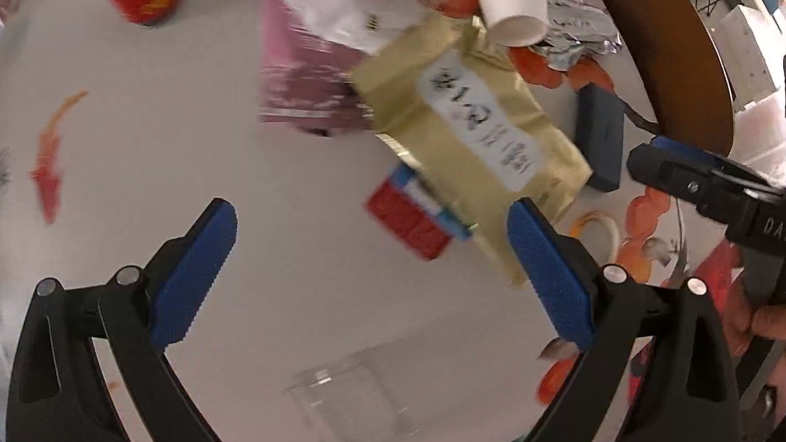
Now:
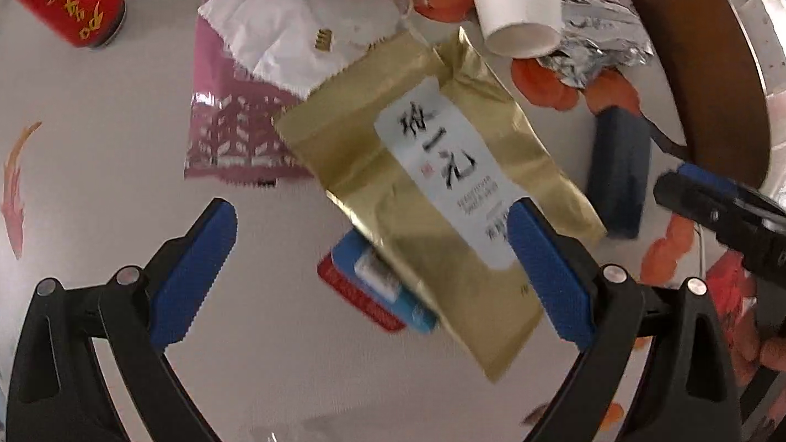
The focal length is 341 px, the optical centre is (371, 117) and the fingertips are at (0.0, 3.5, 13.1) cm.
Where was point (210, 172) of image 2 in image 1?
[283, 119]
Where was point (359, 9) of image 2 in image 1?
[393, 3]
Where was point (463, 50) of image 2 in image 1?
[476, 32]
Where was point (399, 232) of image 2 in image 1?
[438, 162]
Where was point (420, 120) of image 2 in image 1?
[447, 81]
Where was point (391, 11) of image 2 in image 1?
[418, 7]
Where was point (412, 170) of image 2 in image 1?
[445, 116]
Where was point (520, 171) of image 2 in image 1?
[523, 121]
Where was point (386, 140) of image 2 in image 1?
[423, 95]
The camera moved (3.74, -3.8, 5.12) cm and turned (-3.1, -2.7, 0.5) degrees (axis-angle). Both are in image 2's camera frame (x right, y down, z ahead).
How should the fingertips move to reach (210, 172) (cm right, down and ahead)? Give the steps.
Same point in image 1: (283, 119)
Lens distortion: too large to triangulate
Estimated depth ≈ 15.6 cm
Right of the camera ≈ -8.1 cm
Down from the camera ≈ 2.8 cm
Offset = (right, down, depth) - fingertips = (-8.1, 2.8, 15.6) - (0.0, 3.5, 13.1) = (-8.1, -0.7, 2.5) cm
If I closed now, would that point be between the fingertips? no
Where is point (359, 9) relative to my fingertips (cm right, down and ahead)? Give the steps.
Same point in image 1: (393, 3)
Lens distortion: small
With the camera's turn undone = (393, 3) rotated by (3.1, 2.7, -0.5) degrees = (409, -19)
Disparity in x = 409 - 359 = 50 px
Pixels from centre = 409 - 371 = 38 px
Depth = (focal length · move right - pixels from centre · move ahead) / disparity = (341 · 3.74 - 38 · 5.12) / 50 = (1275.34 - 194.56) / 50 = 1080.78 / 50 = 21.6 cm
Right of the camera ≈ -0.8 cm
Down from the camera ≈ -7.1 cm
Offset = (right, down, depth) - fingertips = (-0.8, -7.1, 21.6) - (0.0, 3.5, 13.1) = (-0.8, -10.6, 8.5) cm
If I closed now, would that point be between the fingertips? no
